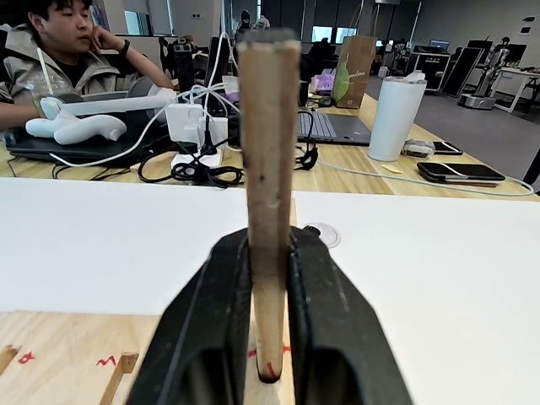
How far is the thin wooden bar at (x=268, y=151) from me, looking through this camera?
0.060 meters
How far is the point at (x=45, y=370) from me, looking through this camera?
0.173 meters
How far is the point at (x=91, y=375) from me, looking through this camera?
0.173 meters
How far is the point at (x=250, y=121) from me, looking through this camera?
0.057 meters
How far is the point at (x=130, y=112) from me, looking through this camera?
0.594 meters
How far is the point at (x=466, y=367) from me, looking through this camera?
0.212 meters
